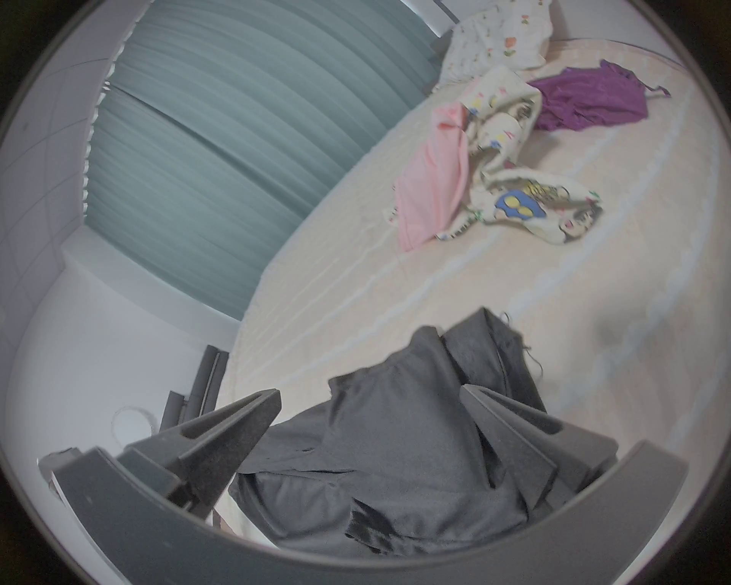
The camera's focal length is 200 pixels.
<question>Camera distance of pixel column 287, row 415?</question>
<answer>approx. 28.9 cm</answer>
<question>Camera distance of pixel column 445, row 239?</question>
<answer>approx. 22.2 cm</answer>
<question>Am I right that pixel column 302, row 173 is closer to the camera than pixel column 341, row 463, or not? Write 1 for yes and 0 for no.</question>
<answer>0</answer>
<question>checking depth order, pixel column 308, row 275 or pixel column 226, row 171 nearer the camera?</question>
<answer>pixel column 308, row 275</answer>
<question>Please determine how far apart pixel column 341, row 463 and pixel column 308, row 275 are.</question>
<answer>approx. 45.5 cm</answer>
